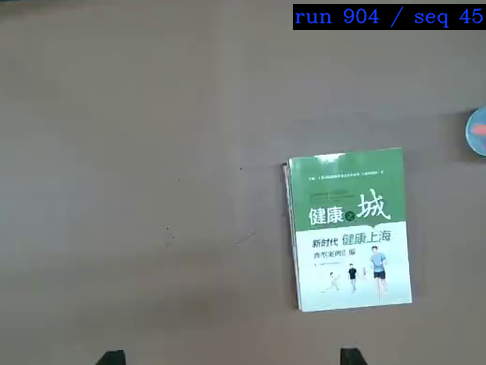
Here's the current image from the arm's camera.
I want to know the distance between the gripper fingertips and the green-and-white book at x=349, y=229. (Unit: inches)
17.0 inches

